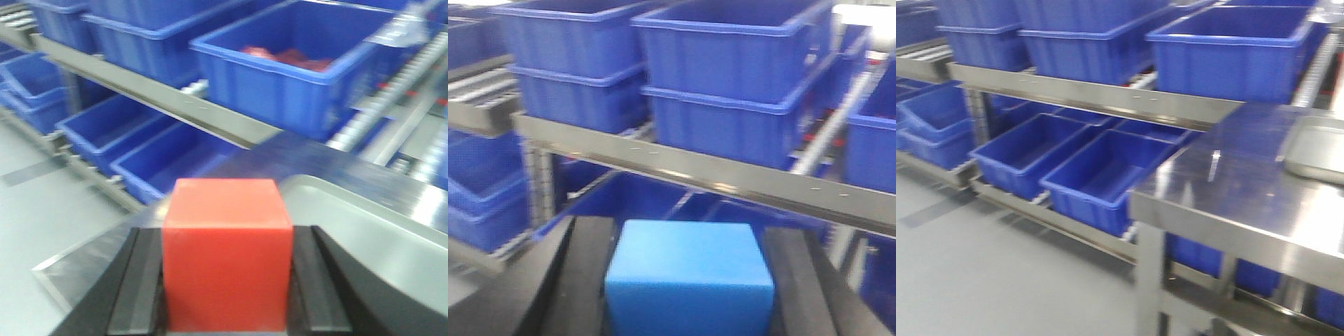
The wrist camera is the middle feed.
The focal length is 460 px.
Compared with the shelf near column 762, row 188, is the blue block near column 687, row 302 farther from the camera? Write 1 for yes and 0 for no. 0
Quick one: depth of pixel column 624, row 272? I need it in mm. 92 mm
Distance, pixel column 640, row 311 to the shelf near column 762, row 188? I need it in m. 0.993 m
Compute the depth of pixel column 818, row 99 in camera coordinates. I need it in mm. 1270 mm
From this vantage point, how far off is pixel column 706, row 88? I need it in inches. 40.1 in
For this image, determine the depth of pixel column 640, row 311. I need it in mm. 91 mm
